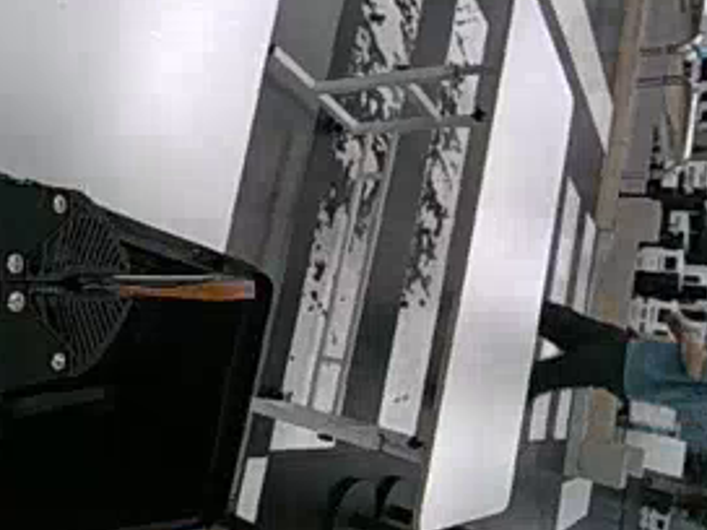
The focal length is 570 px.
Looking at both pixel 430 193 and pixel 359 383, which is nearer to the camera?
pixel 359 383

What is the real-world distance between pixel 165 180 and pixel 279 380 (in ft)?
4.706

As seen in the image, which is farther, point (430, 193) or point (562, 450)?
point (562, 450)

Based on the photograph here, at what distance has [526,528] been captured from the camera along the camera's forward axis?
4.839 meters

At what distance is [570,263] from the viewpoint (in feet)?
17.492

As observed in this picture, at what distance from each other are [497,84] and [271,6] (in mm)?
737

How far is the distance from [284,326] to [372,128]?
2.389 feet

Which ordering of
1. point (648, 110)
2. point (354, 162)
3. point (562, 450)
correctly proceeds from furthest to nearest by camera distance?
1. point (648, 110)
2. point (562, 450)
3. point (354, 162)

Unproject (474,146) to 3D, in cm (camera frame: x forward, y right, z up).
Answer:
(312.0, 64.0, 63.6)

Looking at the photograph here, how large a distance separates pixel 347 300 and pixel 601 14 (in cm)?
467.4

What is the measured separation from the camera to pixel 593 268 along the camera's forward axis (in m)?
6.281

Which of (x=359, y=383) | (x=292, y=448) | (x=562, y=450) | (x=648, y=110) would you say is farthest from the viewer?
(x=648, y=110)

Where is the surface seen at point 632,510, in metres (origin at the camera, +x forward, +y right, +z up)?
(10.260, 4.903, -4.349)

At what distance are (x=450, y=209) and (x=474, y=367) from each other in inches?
70.93

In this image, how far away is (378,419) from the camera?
244.2cm

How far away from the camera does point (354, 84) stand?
5.409 feet

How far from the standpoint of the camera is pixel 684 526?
10.278 meters

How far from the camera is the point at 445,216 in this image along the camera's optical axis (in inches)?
113.09

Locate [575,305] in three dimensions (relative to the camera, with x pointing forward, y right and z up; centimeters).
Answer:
(571.5, 215.6, -39.9)

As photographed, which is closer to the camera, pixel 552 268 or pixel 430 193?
pixel 430 193

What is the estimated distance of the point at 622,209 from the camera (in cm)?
623.4

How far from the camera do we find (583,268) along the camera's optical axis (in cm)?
588.1

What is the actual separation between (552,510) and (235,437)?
607.5cm
